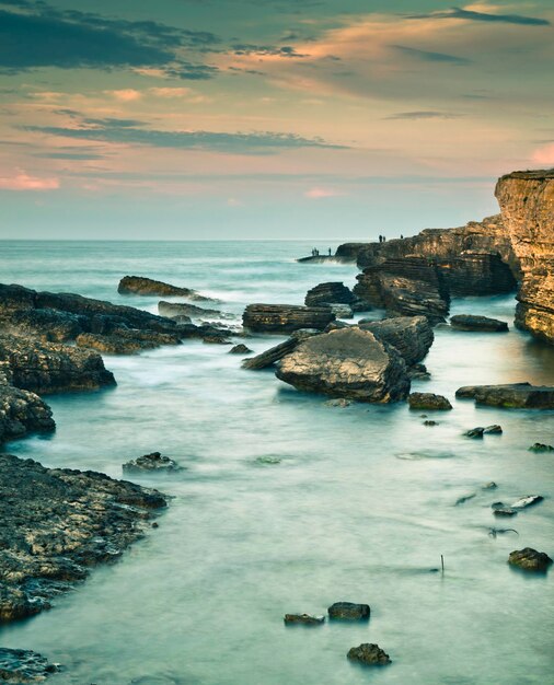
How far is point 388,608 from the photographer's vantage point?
11.2 meters

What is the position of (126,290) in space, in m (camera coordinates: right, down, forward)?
(-9.41, -3.25, 60.03)

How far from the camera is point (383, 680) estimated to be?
9.45m

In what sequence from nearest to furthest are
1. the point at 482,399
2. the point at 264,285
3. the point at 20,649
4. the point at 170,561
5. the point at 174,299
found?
the point at 20,649 → the point at 170,561 → the point at 482,399 → the point at 174,299 → the point at 264,285

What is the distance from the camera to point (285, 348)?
1159 inches

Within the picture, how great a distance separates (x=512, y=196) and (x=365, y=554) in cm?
2555

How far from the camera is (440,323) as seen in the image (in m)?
42.2

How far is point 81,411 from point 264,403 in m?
4.61

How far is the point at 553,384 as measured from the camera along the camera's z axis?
27188 millimetres

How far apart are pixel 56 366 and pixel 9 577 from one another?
14488 mm

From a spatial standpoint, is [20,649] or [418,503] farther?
[418,503]

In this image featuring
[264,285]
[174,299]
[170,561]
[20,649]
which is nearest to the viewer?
[20,649]

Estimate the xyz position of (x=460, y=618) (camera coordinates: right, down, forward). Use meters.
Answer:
(2.08, 3.14, 10.90)

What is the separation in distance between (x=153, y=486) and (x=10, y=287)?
24.1 metres

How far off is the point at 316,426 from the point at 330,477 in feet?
14.5

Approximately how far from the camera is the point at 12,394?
818 inches

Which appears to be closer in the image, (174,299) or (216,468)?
(216,468)

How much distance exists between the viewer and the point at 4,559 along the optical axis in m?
11.8

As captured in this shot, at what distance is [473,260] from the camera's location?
56.2m

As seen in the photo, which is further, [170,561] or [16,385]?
[16,385]

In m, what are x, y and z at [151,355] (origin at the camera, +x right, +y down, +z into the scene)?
(-4.36, 0.44, 33.38)

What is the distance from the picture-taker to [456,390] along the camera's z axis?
26.3 m

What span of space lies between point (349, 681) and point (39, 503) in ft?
19.9
